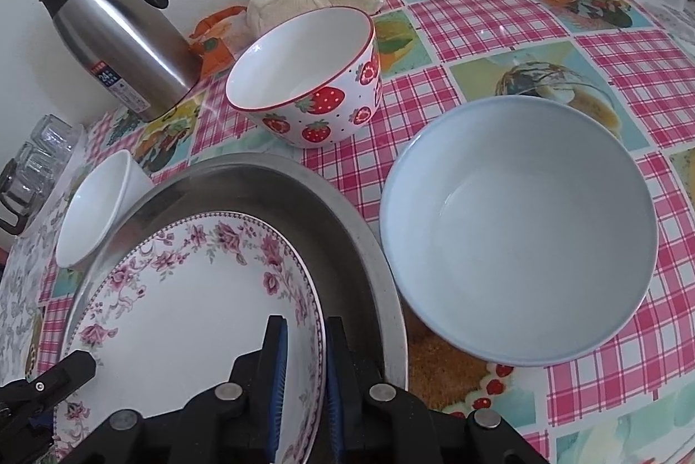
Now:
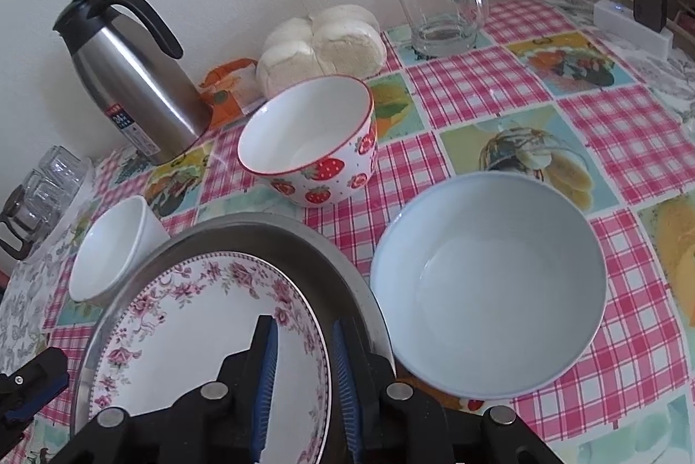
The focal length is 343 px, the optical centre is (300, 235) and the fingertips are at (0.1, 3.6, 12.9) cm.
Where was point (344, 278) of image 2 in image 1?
[346, 226]
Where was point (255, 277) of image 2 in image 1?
[242, 239]
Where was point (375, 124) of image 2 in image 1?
[377, 55]
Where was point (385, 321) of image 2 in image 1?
[394, 274]
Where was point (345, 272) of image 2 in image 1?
[347, 219]
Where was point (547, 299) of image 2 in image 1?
[587, 245]
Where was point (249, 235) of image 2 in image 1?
[238, 186]
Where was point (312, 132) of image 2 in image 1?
[307, 66]
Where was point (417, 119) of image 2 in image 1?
[423, 53]
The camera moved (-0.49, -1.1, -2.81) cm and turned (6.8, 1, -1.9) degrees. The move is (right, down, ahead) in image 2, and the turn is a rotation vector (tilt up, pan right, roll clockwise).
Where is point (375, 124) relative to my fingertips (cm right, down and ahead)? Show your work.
Same point in image 1: (377, 55)
Lens distortion: too large to triangulate
Depth by eye ≈ 23.5 cm
Right of the camera ≈ 5.4 cm
Down from the camera ≈ -8.0 cm
Offset = (right, down, depth) − fingertips = (5.4, -8.0, 23.5) − (0.1, 3.6, 12.9) = (5.3, -11.6, 10.6) cm
Between the fingers? no
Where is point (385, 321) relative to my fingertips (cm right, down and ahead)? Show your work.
Same point in image 1: (394, 274)
Lens distortion: small
Corrected for the turn = (394, 274) rotated by (-6.8, -1, 1.9) degrees = (387, 319)
Parallax in x = 387 − 385 = 2 px, too small to triangulate
Depth by eye ≈ 13.7 cm
Right of the camera ≈ 3.6 cm
Down from the camera ≈ 3.6 cm
Offset = (right, down, depth) − fingertips = (3.6, 3.6, 13.7) − (0.1, 3.6, 12.9) = (3.5, 0.0, 0.8) cm
Between the fingers? maybe
